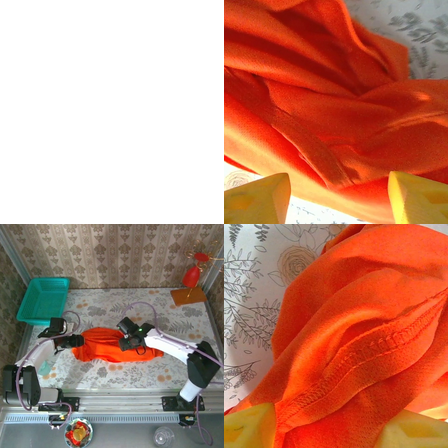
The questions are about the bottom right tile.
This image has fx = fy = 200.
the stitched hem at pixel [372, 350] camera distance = 0.091 meters
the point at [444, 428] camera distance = 0.068 meters
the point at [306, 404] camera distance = 0.097 meters
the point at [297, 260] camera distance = 0.172 meters
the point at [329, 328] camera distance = 0.091 meters
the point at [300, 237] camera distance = 0.174 meters
